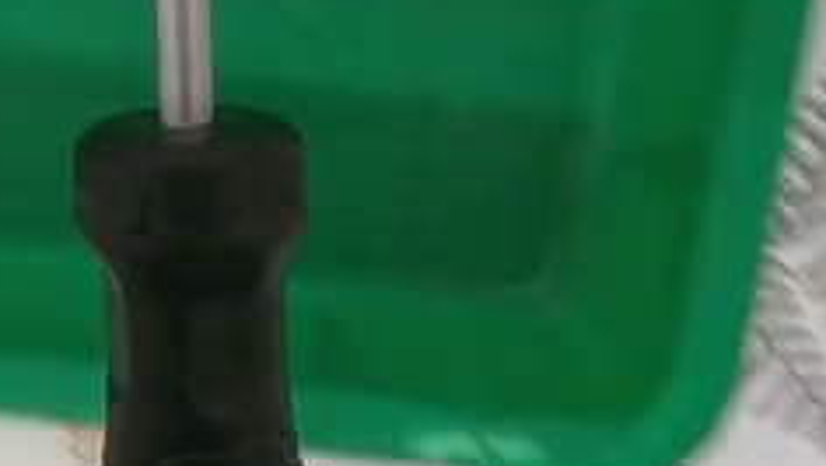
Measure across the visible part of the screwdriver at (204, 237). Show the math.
Physical size ≈ 1.9 cm
Endpoints: (89, 238), (299, 237)
Size in the image = √((299 − 89)² + (238 − 237)²) = 210 px
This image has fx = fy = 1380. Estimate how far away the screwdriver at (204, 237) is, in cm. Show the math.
Depth = focal length × physical size / size in the image = 1380 × 1.9 / 210 = 12.5 cm
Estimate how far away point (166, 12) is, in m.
0.120
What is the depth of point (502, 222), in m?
0.264
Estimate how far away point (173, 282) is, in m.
0.118
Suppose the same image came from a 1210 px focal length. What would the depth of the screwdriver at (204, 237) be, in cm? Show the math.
Depth = focal length × physical size / size in the image = 1210 × 1.9 / 210 = 10.9 cm
